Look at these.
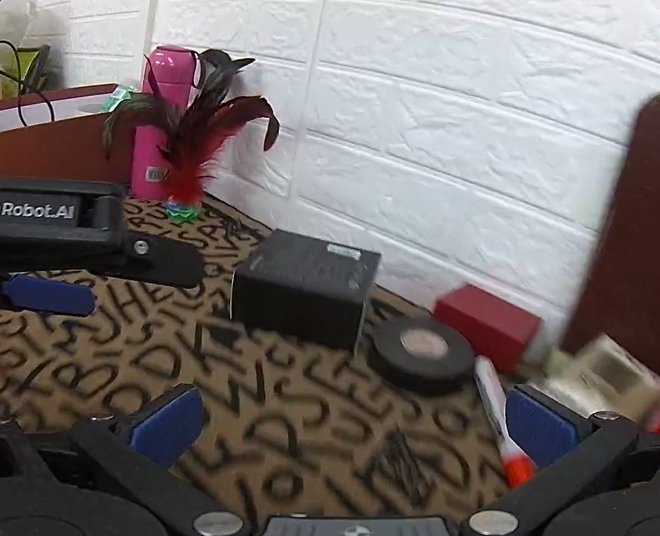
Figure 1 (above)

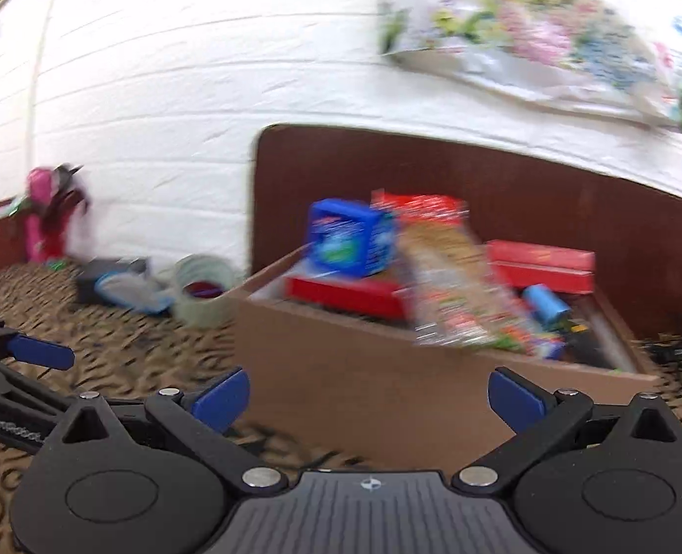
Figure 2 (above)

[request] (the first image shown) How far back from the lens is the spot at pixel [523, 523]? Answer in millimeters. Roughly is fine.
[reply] 54
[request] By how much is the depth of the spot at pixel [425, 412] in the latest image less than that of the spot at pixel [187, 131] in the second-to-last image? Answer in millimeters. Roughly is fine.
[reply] 252
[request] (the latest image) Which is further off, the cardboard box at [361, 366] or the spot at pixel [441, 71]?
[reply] spot at pixel [441, 71]
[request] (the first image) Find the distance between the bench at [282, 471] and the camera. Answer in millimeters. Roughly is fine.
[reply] 235
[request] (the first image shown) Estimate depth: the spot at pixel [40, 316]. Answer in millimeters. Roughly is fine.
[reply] 313
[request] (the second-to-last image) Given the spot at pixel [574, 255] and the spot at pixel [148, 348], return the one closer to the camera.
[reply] spot at pixel [148, 348]
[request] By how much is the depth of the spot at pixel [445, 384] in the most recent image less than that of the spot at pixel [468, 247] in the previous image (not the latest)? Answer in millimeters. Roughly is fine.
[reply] 202
